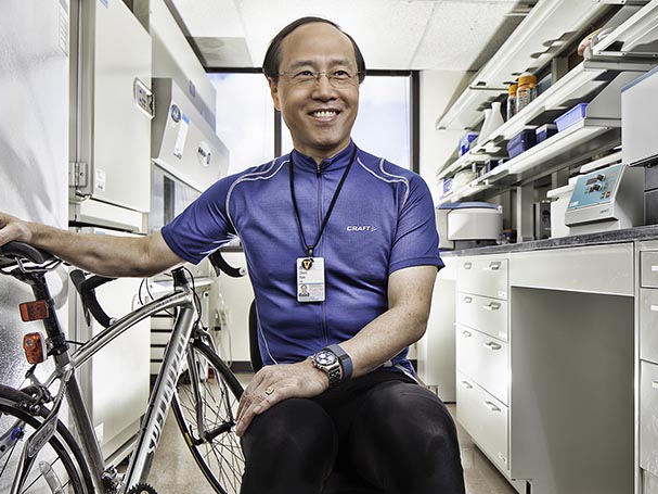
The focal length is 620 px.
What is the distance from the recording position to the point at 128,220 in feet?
8.05

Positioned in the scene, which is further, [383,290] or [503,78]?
[503,78]

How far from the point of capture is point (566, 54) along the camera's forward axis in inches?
132

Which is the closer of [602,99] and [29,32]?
[29,32]

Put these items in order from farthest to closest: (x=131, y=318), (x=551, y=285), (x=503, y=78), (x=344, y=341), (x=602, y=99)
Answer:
(x=503, y=78)
(x=602, y=99)
(x=551, y=285)
(x=131, y=318)
(x=344, y=341)

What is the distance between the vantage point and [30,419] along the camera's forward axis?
40.9 inches

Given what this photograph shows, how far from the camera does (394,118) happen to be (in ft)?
16.6

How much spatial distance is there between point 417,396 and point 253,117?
4389mm

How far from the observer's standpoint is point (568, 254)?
1.66m

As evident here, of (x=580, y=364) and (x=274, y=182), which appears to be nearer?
(x=274, y=182)

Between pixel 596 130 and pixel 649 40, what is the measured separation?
1.53 ft

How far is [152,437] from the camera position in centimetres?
136

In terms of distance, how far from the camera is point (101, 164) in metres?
2.07

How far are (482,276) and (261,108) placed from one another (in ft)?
10.1

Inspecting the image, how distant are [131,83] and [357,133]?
285cm

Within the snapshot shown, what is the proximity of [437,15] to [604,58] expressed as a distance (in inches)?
73.9

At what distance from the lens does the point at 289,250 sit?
45.5 inches

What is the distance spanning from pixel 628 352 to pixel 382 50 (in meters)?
2.99

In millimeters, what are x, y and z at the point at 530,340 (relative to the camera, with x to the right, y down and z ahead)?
(694, 321, 2103)

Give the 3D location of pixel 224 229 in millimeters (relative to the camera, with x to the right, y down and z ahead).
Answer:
(-211, -35, 1271)

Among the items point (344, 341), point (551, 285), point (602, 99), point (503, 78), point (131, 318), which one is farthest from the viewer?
point (503, 78)

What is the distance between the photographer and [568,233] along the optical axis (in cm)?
213

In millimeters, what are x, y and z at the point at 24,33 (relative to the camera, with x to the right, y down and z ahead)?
(-572, -402, 1197)
